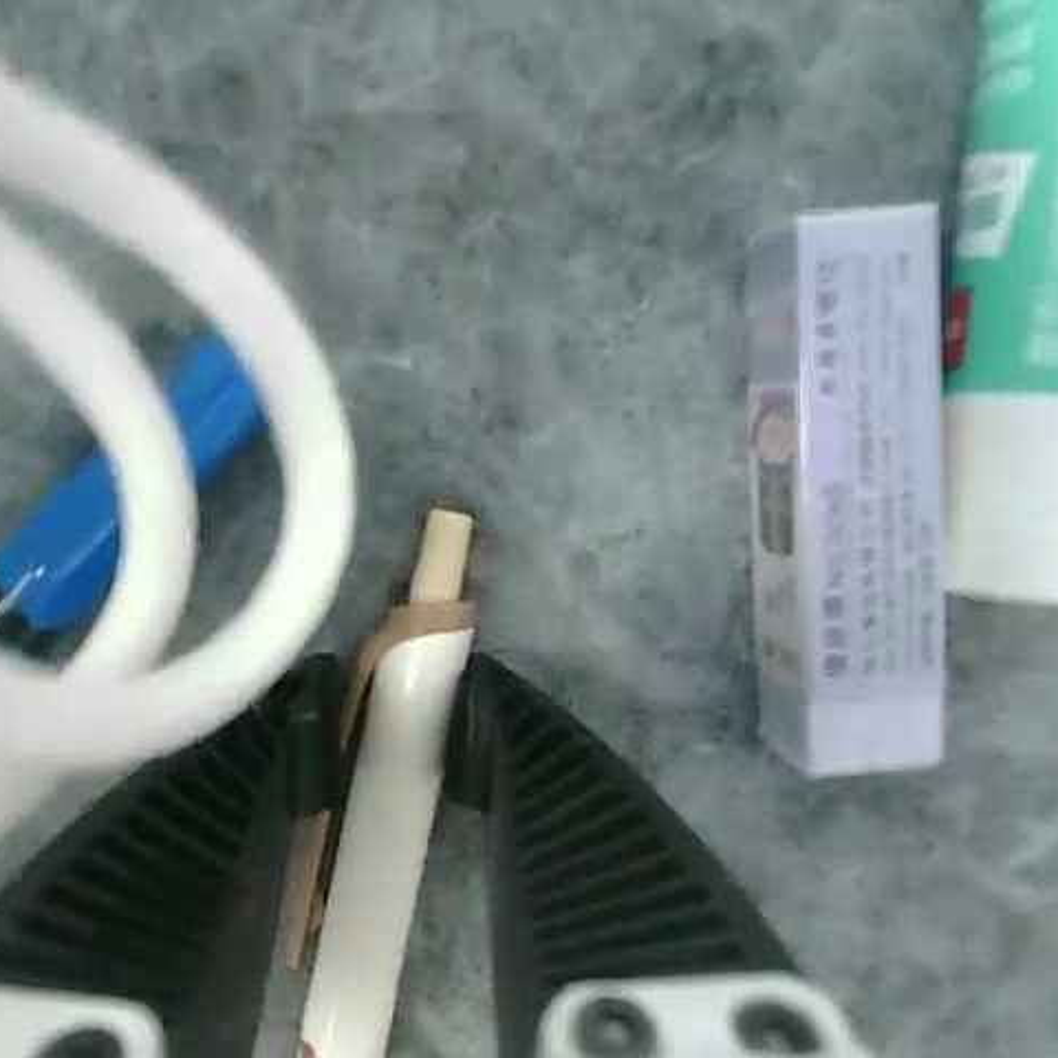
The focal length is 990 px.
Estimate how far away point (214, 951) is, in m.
0.09
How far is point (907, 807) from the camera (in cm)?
14.3
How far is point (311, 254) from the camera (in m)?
0.14
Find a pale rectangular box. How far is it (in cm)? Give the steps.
Pixel: (843, 285)
Edges: (842, 213), (850, 775)
Size in pixels = √((850 - 842)² + (775 - 213)²) = 562 px
Physical size ≈ 6.9 cm
Distance from the camera = focal length × physical size / size in pixels = 990 × 6.9 / 562 = 12.2 cm
